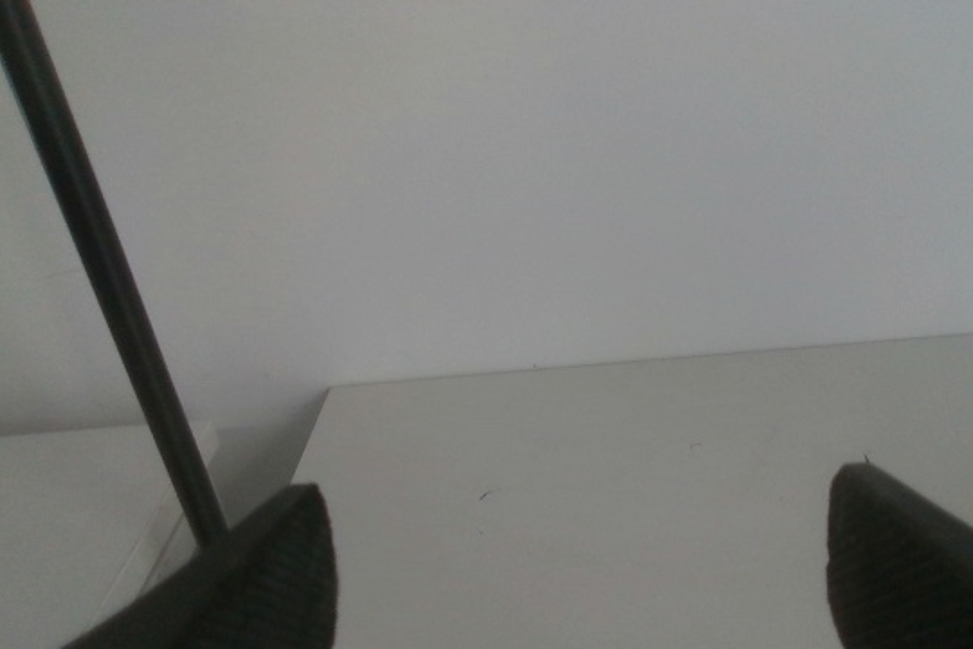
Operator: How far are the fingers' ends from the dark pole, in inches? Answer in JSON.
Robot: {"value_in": 14.1}
